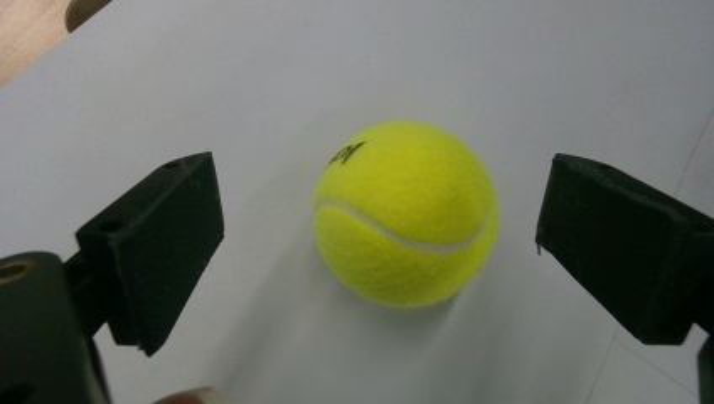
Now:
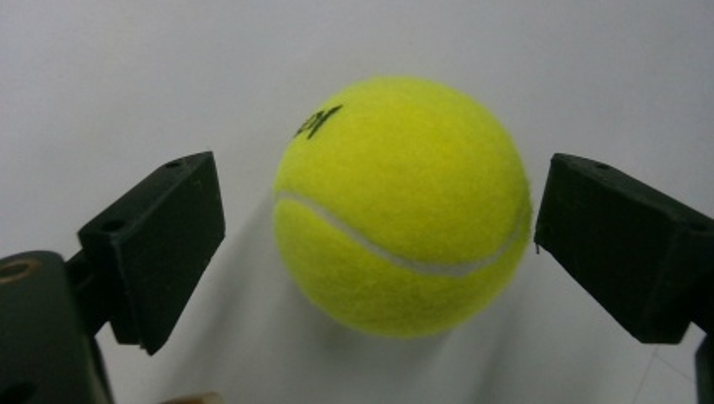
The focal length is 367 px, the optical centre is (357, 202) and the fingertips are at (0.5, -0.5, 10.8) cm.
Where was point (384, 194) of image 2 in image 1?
[394, 198]
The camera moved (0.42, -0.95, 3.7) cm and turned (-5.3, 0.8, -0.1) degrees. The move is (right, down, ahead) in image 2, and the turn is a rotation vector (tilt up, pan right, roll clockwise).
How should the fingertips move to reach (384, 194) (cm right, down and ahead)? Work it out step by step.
Same point in image 1: (394, 198)
Lens distortion: small
Corrected for the turn = (394, 198) rotated by (5.3, -0.8, 0.1) degrees = (389, 164)
Shift in y = 164 - 194 = -30 px
Pixels from centre = 164 - 202 = -38 px
Depth = (focal length · move down - pixels from centre · move ahead) / shift = (367 · (-0.95) - (-38) · 3.7) / (-30) = (-348.65 - (-140.6)) / (-30) = -208.05 / (-30) = 6.9 cm
Right of the camera = (x - centre x) · depth / focal length = (384 - 357) · 6.9 / 367 = 0.5 cm
Down from the camera = (y - centre y) · depth / focal length = (194 - 202) · 6.9 / 367 = -0.2 cm
From the fingertips = (right, down, depth) - fingertips = (0.5, -0.2, 6.9) - (0.5, -0.5, 10.8) = (0.0, 0.3, -3.9) cm
Would the fingertips close on that exact spot? maybe
